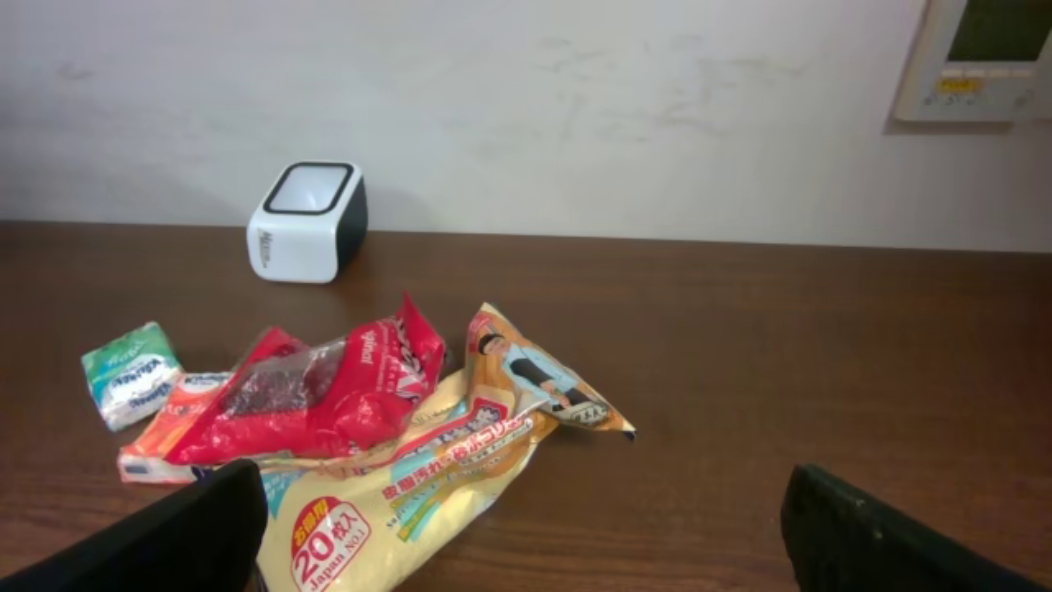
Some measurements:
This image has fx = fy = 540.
If I pad the canvas so the scanner ends up centred, which side needs the extra padding, left or right?
Left.
Starting from the centre of the picture, which direction leads toward the scanner, left or right?
Left.
